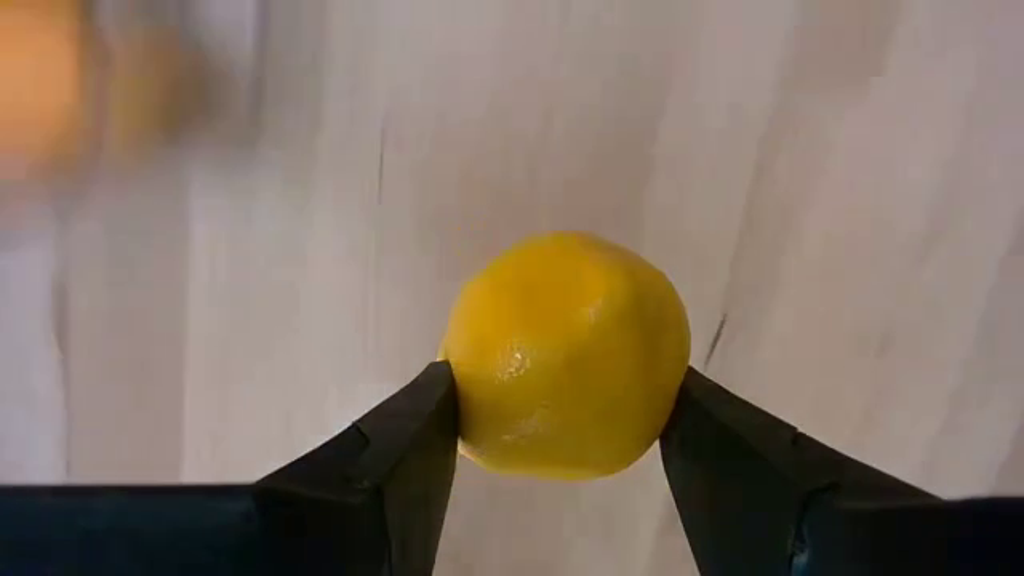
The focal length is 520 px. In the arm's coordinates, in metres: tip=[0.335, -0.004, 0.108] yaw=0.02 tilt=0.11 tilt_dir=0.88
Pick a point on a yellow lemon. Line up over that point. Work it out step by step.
Yellow lemon: pixel (564, 356)
Where the gripper would land: (564, 383)
Gap right in the picture ≈ -0.004 m
Gap up in the picture ≈ 0.014 m
Picture right, in the arm's axes = (cos(yaw), sin(yaw)) = (cos(0.02), sin(0.02)) = (1.000, 0.020)
Picture up, in the arm's axes = (-sin(yaw), cos(yaw)) = (-0.020, 1.000)
Move = gap right × picture right + gap up × picture up = -0.004 × (1.000, 0.020) + 0.014 × (-0.020, 1.000) = (-0.004, 0.014) m
Goal = tip + move = (0.335, -0.004) + (-0.004, 0.014) = (0.331, 0.010) m
Length of the move = √((-0.004)² + 0.014²) = 0.015 m
Lined up to begin with (within 0.02 m)? 0.015 < 0.02, so yes
